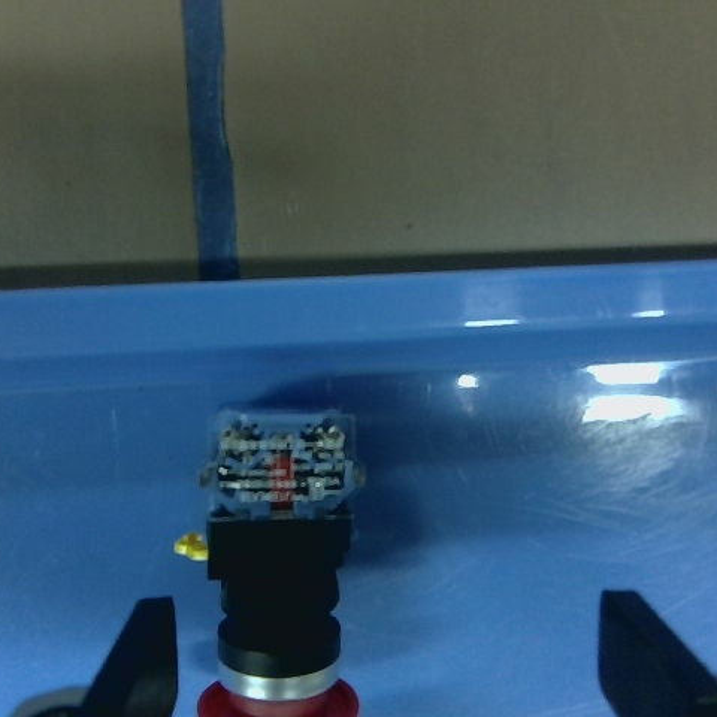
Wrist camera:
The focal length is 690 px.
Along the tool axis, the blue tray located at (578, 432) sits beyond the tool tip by 1.3 inches.
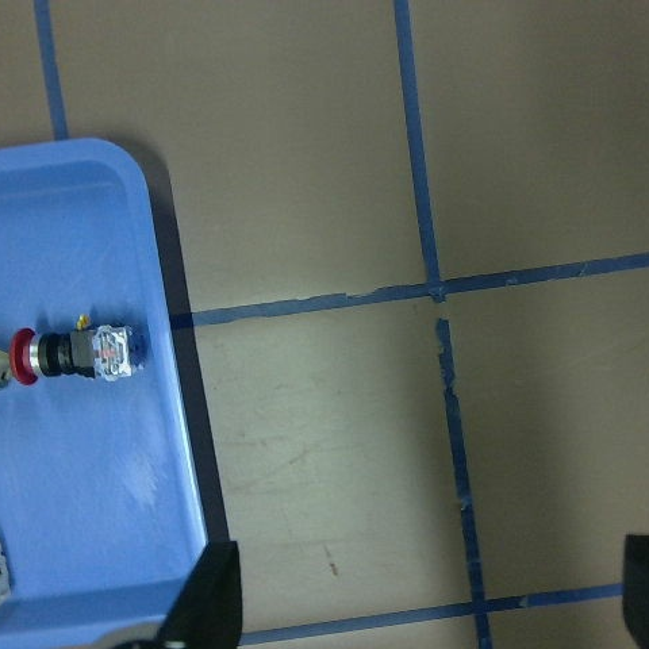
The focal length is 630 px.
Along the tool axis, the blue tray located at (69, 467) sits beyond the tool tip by 11.0 inches.
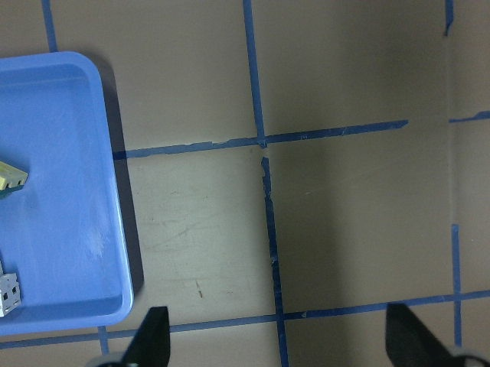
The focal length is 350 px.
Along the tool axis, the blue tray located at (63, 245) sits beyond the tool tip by 11.5 inches.
